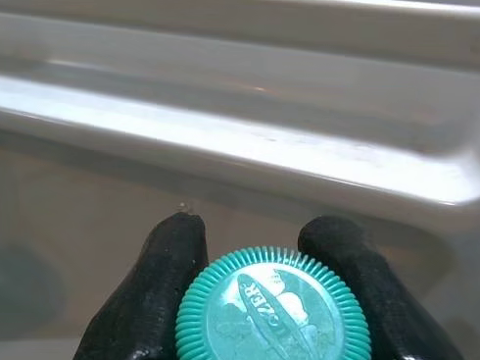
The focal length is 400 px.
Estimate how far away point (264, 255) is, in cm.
7.2
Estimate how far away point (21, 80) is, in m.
0.178
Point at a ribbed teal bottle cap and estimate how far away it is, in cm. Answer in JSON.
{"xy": [272, 337], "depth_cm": 6.3}
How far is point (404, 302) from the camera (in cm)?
6.6
